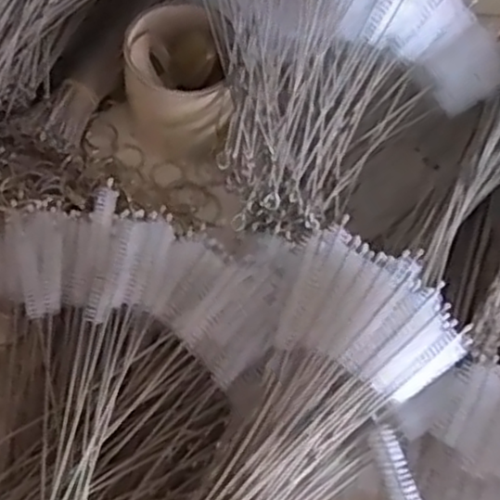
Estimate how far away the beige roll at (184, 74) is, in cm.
50.5
